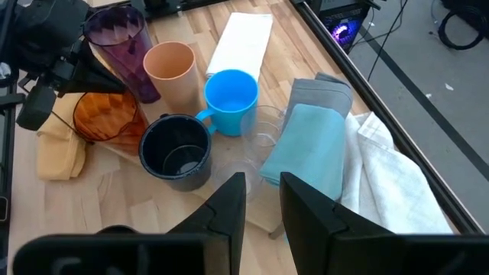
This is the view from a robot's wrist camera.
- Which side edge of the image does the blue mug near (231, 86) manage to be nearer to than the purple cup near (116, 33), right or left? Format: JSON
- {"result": "right"}
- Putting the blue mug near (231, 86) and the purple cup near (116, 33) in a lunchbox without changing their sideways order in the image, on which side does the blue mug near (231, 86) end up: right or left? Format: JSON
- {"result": "right"}
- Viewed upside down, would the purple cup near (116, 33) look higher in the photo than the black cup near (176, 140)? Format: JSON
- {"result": "no"}
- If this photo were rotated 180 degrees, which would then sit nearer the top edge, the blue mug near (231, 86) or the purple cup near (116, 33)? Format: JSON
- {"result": "the blue mug"}
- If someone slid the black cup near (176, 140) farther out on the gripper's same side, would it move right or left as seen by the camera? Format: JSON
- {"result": "left"}
